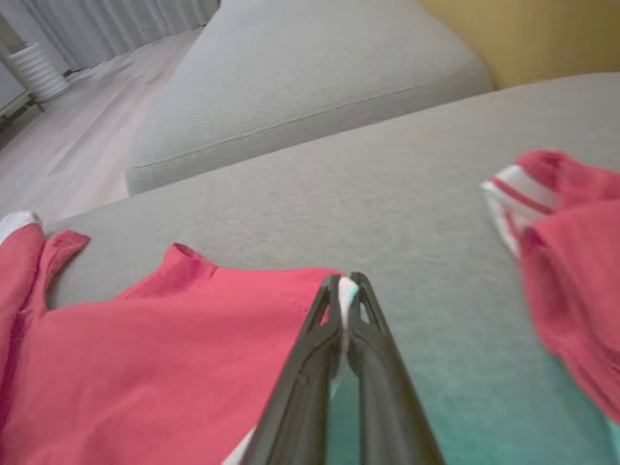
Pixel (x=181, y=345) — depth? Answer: Its depth is about 142 mm.
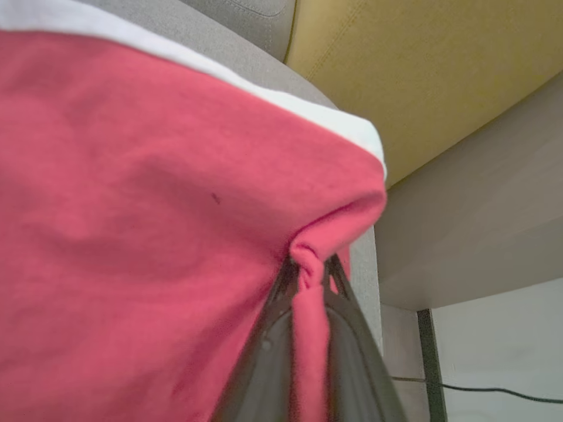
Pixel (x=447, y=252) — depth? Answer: Its depth is about 463 mm.
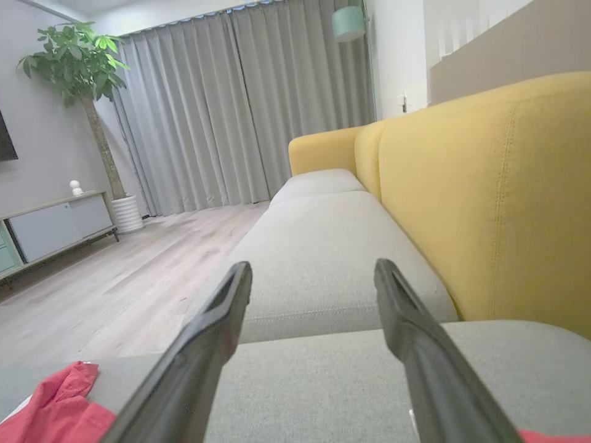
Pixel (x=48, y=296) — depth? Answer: Its depth is about 1807 mm.
